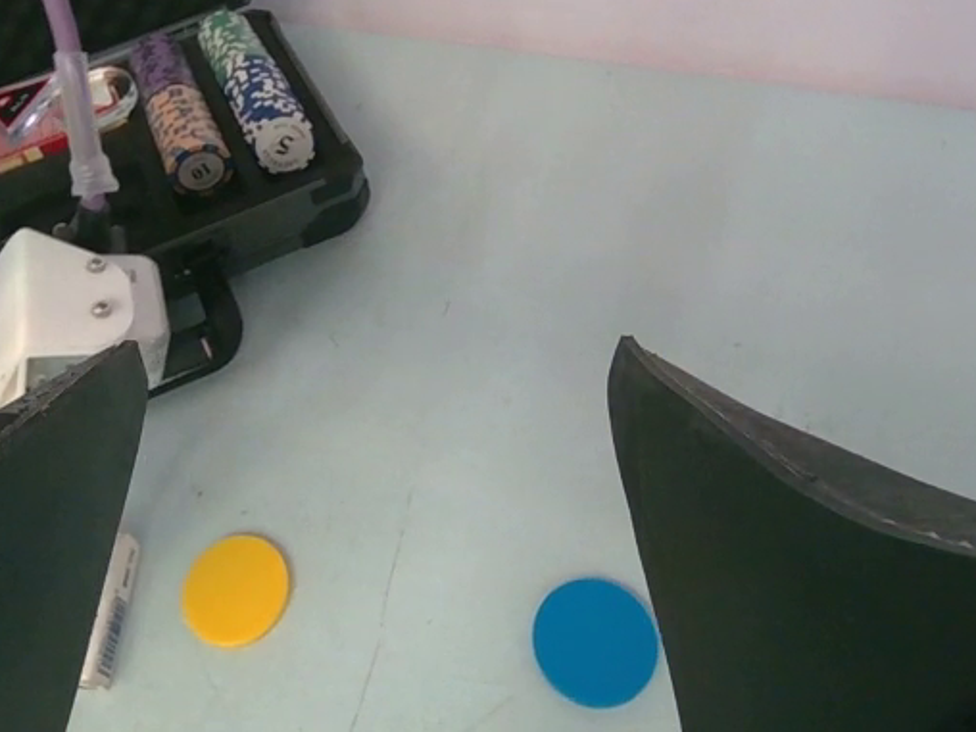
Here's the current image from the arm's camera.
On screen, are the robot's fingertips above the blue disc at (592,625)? Yes.
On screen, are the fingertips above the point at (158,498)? Yes.
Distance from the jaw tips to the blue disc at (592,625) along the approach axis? Estimated 2.0 centimeters.
